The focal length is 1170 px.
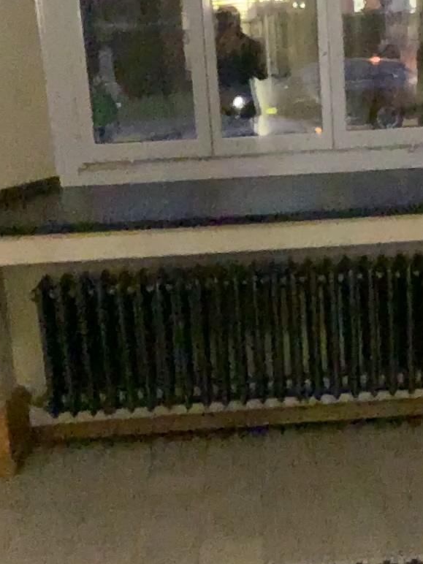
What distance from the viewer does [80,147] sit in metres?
5.04

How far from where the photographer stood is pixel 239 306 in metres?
4.32

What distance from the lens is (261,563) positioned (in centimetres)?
338

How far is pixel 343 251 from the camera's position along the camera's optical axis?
423 cm

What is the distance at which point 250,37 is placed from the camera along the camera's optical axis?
4990 millimetres

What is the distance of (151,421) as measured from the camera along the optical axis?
4.45 meters

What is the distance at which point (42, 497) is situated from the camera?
159 inches

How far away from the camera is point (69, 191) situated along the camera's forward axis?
5.02m

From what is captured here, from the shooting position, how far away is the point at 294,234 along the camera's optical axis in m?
4.19

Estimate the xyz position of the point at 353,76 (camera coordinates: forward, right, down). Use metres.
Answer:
(4.99, 0.61, -0.87)
